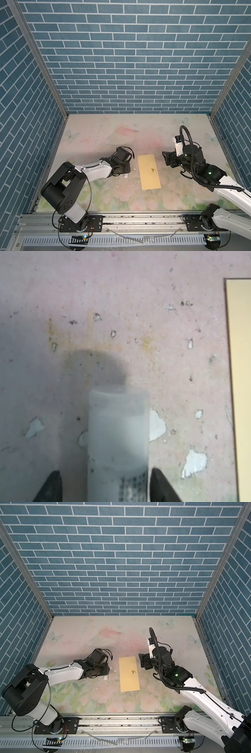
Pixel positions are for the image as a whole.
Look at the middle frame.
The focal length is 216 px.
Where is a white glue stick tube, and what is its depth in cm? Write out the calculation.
Location: (117, 436)
Opposite edges: (87, 457), (148, 457)
Size in the image = 148 − 87 = 61 px
Physical size ≈ 2.4 cm
Distance = focal length × physical size / size in the image = 216 × 2.4 / 61 = 8.5 cm
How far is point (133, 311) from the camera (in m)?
0.106
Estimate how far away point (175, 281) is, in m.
0.112
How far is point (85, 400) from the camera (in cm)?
10.1
